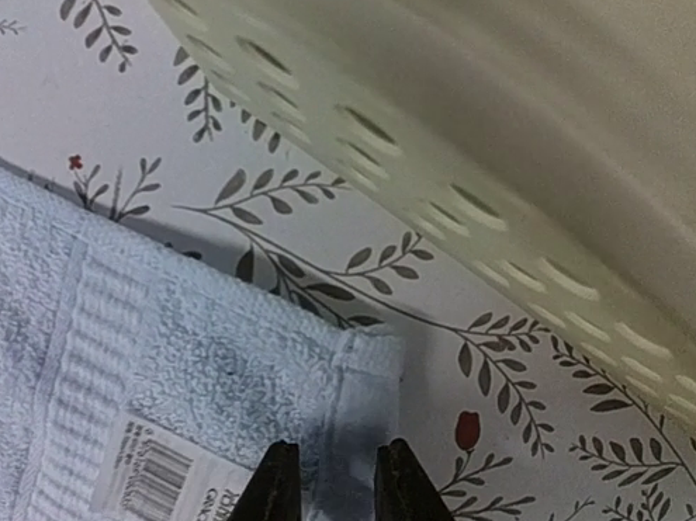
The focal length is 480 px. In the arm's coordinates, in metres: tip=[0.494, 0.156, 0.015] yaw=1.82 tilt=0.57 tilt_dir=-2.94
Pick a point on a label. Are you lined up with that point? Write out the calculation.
Label: at (162, 485)
Where the gripper would land: (336, 452)
Gap right in the picture ≈ -0.042 m
Gap up in the picture ≈ -0.011 m
Picture right, in the arm's axes = (cos(yaw), sin(yaw)) = (cos(1.82), sin(1.82)) = (-0.247, 0.969)
Picture up, in the arm's axes = (-sin(yaw), cos(yaw)) = (-0.969, -0.247)
Move = gap right × picture right + gap up × picture up = -0.042 × (-0.247, 0.969) + (-0.011) × (-0.969, -0.247) = (0.021, -0.038) m
Goal = tip + move = (0.494, 0.156) + (0.021, -0.038) = (0.515, 0.118) m
Length of the move = √(0.021² + (-0.038)²) = 0.043 m
Lined up (within 0.02 m)? 0.043 ≥ 0.02, so no
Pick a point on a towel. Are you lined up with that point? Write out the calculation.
Towel: at (37, 322)
Where the gripper would land: (336, 452)
Gap right in the picture ≈ -0.073 m
Gap up in the picture ≈ 0.028 m
Picture right, in the arm's axes = (cos(yaw), sin(yaw)) = (cos(1.82), sin(1.82)) = (-0.247, 0.969)
Picture up, in the arm's axes = (-sin(yaw), cos(yaw)) = (-0.969, -0.247)
Move = gap right × picture right + gap up × picture up = -0.073 × (-0.247, 0.969) + 0.028 × (-0.969, -0.247) = (-0.009, -0.078) m
Goal = tip + move = (0.494, 0.156) + (-0.009, -0.078) = (0.485, 0.078) m
Length of the move = √((-0.009)² + (-0.078)²) = 0.079 m
Lined up (within 0.02 m)? 0.079 ≥ 0.02, so no
